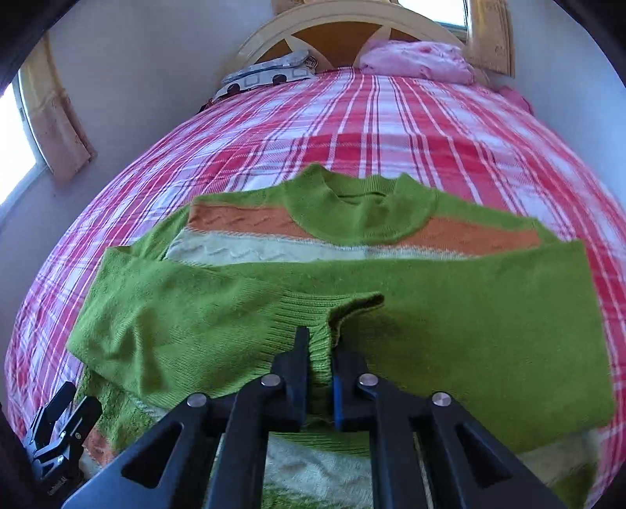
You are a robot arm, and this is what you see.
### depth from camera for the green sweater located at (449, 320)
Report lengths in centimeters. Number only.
11.6

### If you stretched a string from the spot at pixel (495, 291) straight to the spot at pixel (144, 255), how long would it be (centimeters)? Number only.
29.7

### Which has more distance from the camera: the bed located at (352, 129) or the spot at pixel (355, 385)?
bed located at (352, 129)

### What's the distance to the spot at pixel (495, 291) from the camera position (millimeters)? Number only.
119

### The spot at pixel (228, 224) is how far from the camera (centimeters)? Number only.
20.2

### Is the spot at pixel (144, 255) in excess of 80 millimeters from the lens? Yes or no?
yes

